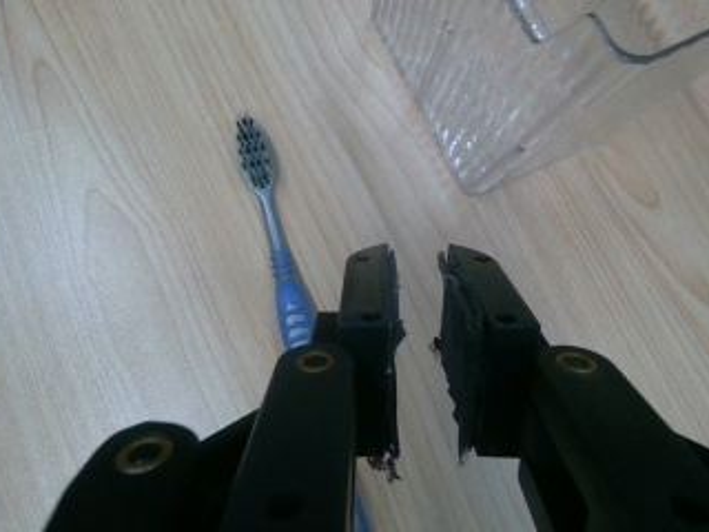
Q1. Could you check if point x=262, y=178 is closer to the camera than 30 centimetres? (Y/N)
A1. Y

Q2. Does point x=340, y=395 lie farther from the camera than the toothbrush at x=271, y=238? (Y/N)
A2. N

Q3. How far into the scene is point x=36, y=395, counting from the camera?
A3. About 17.3 centimetres.

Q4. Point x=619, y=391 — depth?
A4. Roughly 6.6 centimetres from the viewpoint.

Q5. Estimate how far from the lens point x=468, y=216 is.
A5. Close to 20.6 centimetres.

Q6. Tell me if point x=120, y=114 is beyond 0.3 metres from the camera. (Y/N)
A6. N

